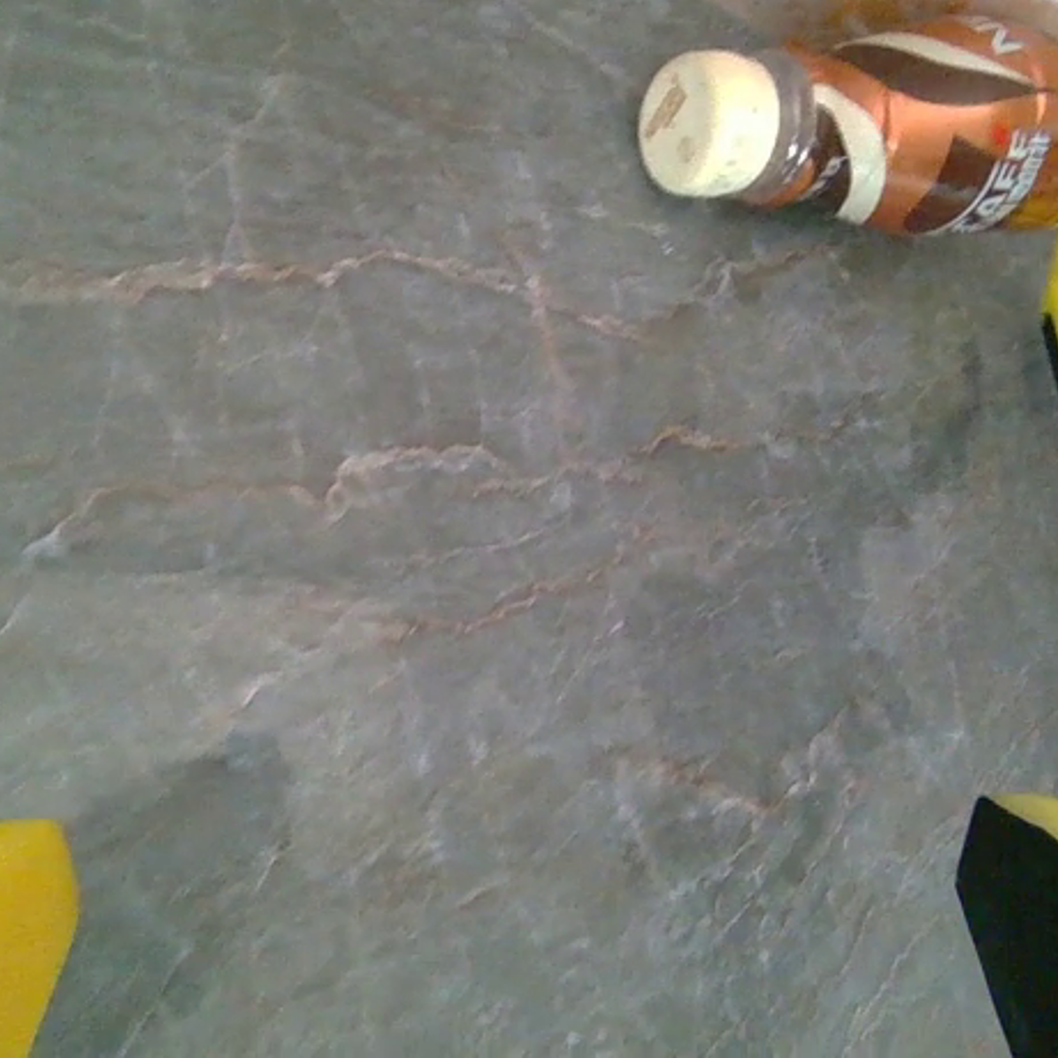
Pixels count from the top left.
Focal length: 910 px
**Which way should the white cap @ x=709, y=109 slide to get closer to the centre of the photo, right or left?**
left

**Shifting my gaze from the bottle @ x=955, y=125 to the white cap @ x=709, y=109 in this shot, do my eyes move left or right?**
left

